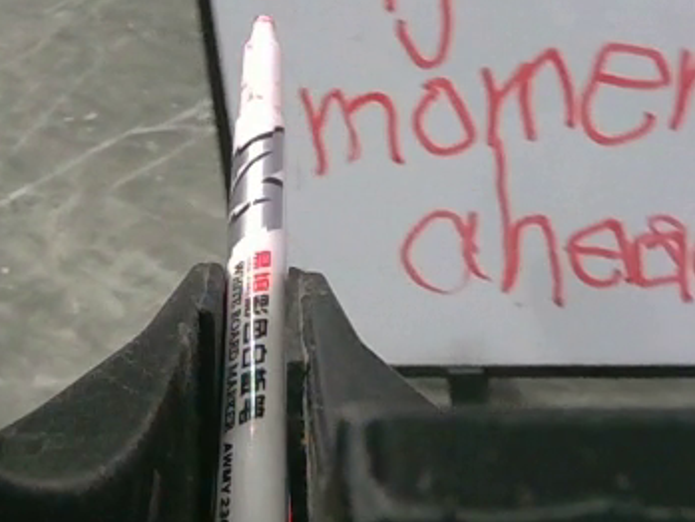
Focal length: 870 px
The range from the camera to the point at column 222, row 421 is 12.6 cm.
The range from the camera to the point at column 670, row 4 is 27.5 cm.
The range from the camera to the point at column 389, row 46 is 29.3 cm.
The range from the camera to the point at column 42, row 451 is 7.8 cm.
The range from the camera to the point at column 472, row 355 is 33.7 cm.
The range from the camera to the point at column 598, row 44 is 28.3 cm.
